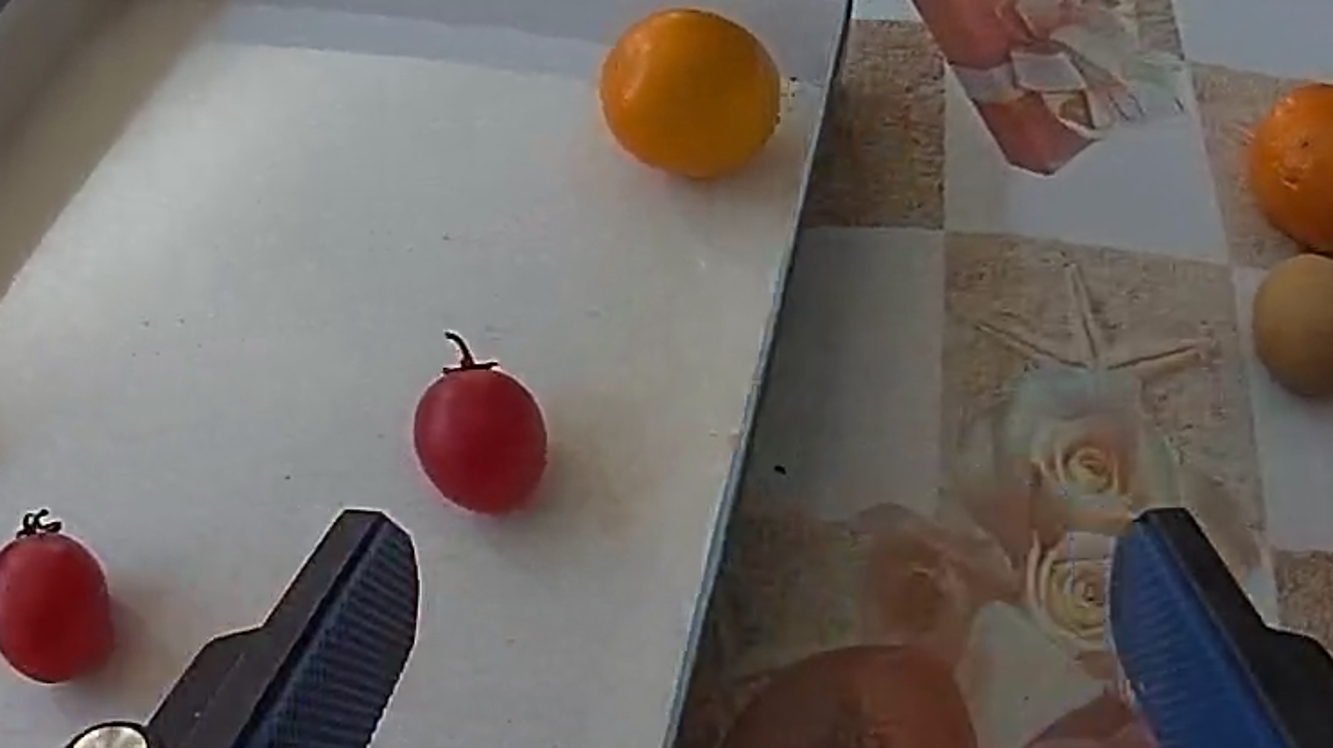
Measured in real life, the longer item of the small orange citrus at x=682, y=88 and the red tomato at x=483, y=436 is the small orange citrus.
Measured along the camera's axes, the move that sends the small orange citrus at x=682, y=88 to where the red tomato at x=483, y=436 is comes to 2.9 cm to the left, 6.0 cm down and 3.9 cm back.
